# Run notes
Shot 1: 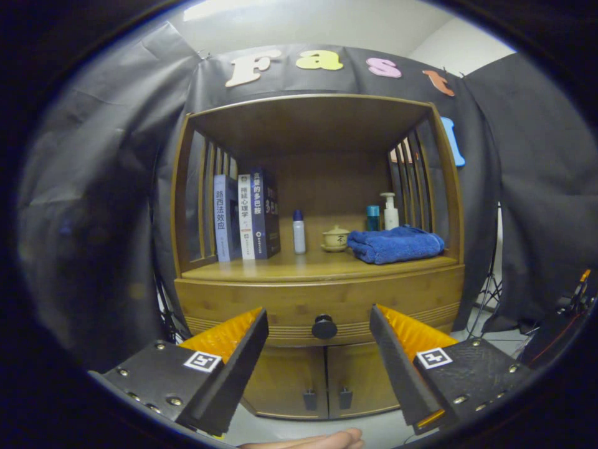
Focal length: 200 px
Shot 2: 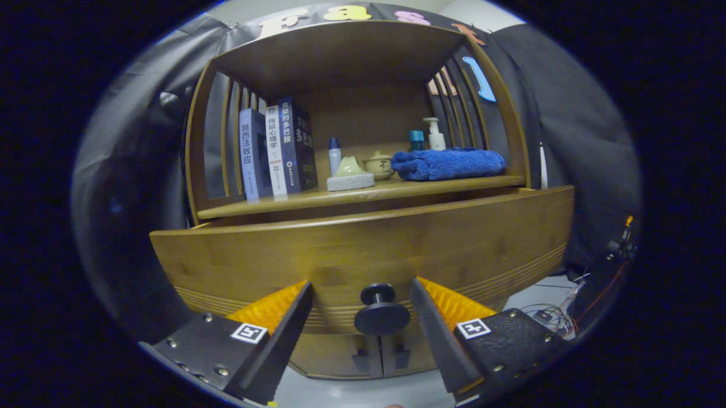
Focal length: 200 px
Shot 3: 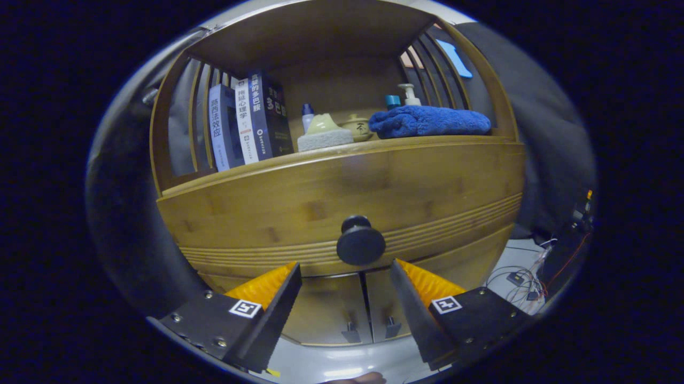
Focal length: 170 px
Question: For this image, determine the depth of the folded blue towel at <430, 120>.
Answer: 0.184 m

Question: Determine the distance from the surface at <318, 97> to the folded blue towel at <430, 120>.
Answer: 0.381 m

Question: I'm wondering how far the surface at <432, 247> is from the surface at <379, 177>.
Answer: 0.103 m

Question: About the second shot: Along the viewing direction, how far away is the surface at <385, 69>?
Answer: 0.428 m

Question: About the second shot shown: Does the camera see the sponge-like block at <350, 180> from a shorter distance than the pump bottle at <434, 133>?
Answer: Yep

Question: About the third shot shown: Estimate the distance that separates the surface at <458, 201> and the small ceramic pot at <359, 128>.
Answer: 0.292 m

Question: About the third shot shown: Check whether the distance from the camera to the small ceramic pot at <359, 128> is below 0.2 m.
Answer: Nope

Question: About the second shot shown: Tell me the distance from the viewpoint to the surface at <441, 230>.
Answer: 0.146 m

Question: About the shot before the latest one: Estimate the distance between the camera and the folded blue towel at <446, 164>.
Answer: 0.266 m

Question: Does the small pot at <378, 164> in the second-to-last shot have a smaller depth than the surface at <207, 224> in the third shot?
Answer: Nope

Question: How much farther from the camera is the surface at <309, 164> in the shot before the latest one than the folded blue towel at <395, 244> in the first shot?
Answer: 0.150 m

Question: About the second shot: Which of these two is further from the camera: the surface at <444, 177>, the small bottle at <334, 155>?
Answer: The small bottle at <334, 155>

